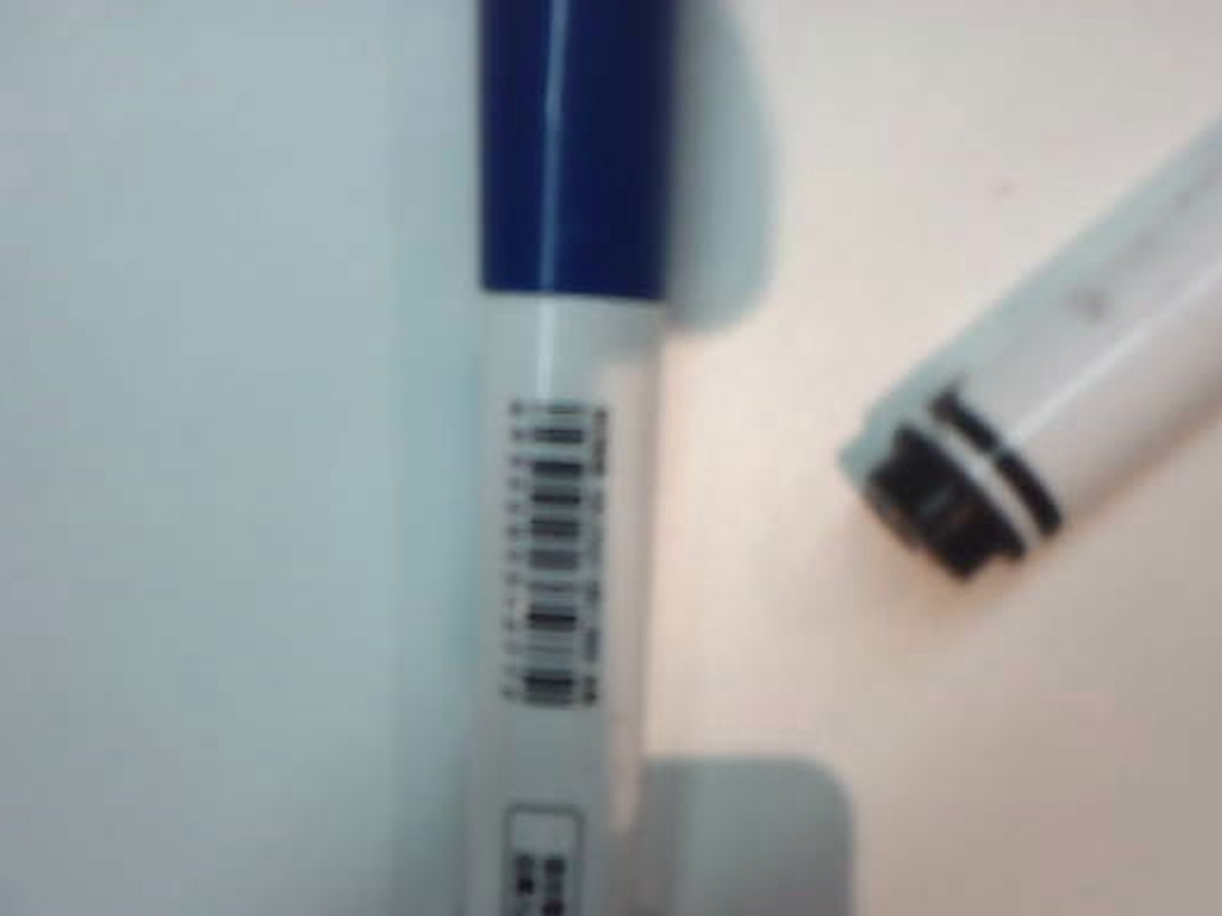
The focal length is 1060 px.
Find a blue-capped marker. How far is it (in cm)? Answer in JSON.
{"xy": [573, 68], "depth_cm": 7.3}
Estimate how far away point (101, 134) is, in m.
0.09
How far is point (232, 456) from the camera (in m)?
0.09
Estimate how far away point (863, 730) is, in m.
0.10
